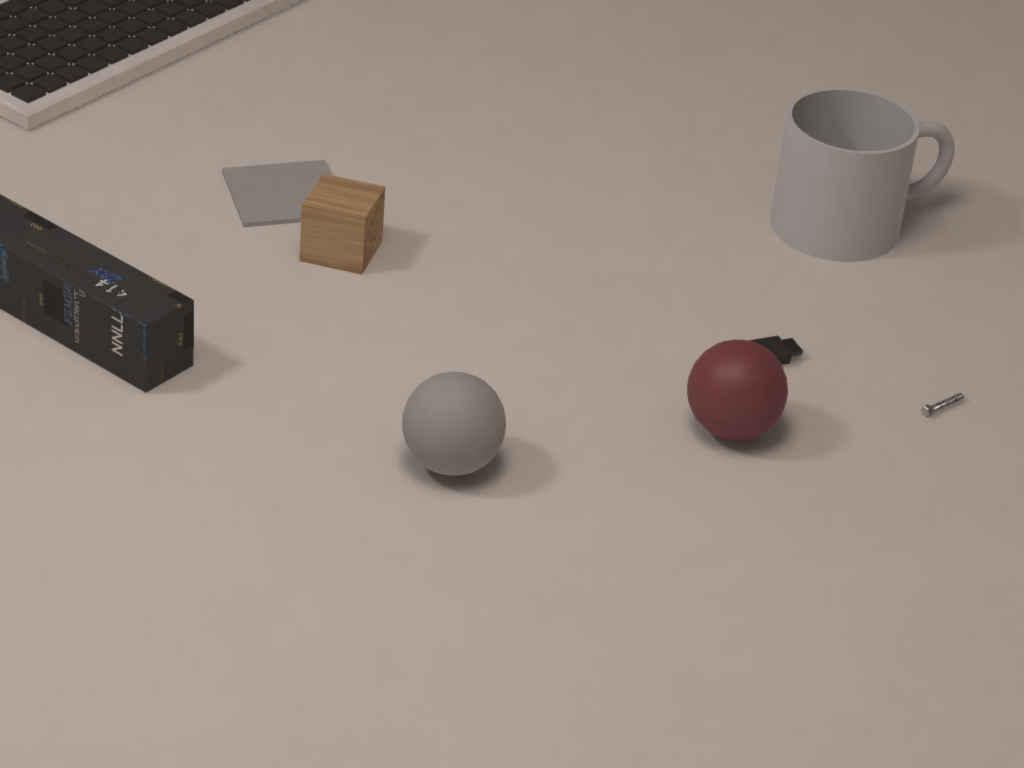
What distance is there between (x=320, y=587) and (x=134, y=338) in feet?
0.671

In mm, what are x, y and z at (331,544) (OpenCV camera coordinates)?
(-95, 85, 1368)

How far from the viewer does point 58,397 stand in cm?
145.6

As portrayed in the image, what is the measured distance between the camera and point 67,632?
4.250 ft

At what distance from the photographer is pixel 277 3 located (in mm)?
1847

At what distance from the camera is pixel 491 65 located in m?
1.815

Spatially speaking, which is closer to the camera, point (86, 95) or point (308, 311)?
point (308, 311)

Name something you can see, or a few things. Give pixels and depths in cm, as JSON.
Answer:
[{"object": "tile", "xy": [272, 190], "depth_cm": 164.9}, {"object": "cube", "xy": [342, 223], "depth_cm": 156.6}]

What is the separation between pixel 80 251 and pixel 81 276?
0.026 metres

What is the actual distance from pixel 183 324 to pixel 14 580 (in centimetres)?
20.6

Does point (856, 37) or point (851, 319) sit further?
point (856, 37)

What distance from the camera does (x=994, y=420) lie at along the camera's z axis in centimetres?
150.8

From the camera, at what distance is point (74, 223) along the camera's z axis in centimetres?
160.5

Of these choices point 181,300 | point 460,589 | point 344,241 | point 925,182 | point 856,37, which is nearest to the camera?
point 460,589

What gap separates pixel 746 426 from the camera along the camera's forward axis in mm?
1444

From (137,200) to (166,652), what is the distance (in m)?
0.429

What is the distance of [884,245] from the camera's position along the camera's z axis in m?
1.643

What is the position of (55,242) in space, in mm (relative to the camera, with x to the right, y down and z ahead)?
(-264, -82, 1500)
